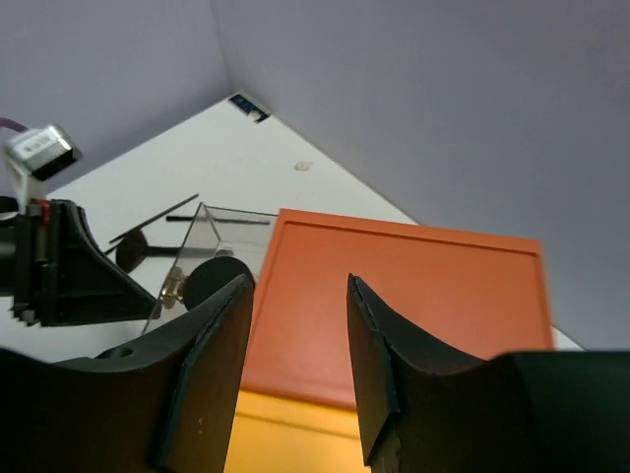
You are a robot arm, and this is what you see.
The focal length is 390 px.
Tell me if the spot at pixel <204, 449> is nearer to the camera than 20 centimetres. Yes.
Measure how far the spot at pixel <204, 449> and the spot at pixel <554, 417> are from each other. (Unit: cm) Estimated: 7.7 centimetres.
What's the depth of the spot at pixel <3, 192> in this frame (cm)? 66.7 centimetres, roughly.
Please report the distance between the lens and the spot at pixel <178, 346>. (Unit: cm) 7.9 centimetres or so.
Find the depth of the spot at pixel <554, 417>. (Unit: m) Maybe 0.031 metres.
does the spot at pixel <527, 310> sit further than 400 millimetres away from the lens No.
